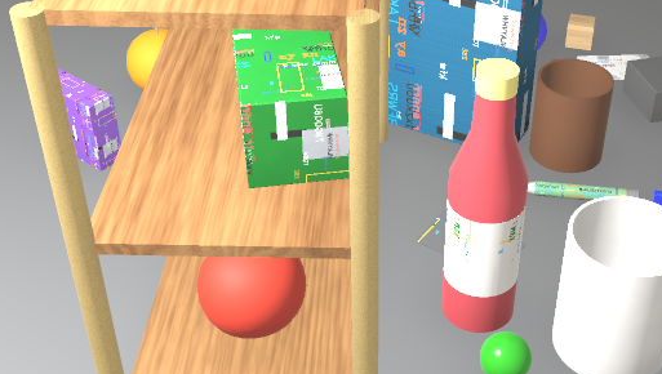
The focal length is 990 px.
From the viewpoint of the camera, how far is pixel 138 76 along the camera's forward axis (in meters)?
1.059

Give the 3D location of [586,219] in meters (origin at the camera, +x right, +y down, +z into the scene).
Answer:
(0.198, 0.026, 0.754)

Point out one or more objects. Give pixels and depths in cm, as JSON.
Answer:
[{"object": "ball", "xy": [506, 357], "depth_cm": 73.0}, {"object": "cube", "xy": [580, 31], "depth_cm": 113.9}]

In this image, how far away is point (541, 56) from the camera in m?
1.143

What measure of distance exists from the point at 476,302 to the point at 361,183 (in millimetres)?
239

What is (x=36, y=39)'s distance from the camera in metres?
0.537

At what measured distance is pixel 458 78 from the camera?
3.148ft

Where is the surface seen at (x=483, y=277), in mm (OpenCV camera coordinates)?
(118, 71, 761)

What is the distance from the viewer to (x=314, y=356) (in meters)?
0.772

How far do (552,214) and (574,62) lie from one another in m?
0.163

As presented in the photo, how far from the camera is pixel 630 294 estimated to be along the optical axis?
2.271 feet

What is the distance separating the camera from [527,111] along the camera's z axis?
3.280 ft

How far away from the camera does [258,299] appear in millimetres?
742

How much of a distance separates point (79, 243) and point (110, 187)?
0.216ft
